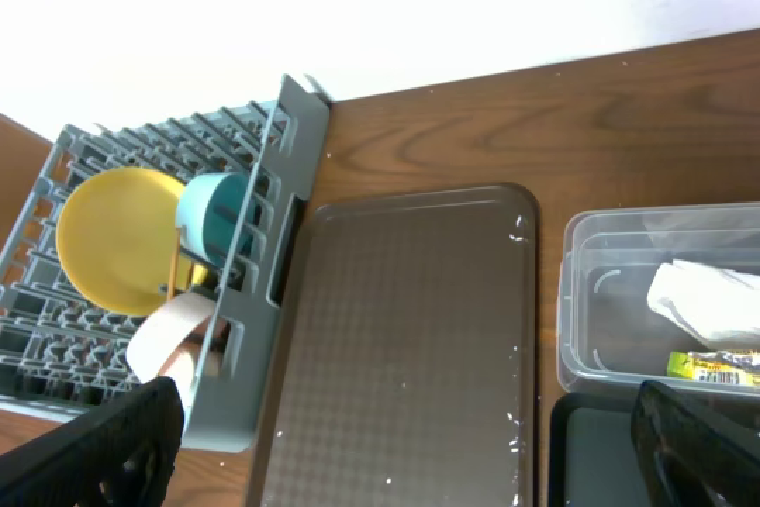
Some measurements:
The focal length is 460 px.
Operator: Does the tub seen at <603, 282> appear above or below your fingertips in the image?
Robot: above
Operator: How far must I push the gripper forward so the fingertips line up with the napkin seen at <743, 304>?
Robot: 24.4 cm
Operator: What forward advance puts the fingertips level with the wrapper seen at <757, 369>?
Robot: 20.0 cm
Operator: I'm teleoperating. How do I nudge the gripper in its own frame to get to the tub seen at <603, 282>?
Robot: 19.0 cm right, then 13.6 cm down, then 31.3 cm forward
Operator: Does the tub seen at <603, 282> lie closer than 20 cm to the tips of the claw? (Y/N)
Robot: N
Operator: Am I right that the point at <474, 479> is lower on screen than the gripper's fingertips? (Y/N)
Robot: Y
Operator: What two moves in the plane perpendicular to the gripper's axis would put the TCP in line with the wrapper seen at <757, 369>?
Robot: 26.4 cm right, then 14.9 cm down
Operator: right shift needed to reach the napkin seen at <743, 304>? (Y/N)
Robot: Y
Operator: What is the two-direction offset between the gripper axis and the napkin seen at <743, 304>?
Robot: 27.4 cm right, then 11.9 cm down
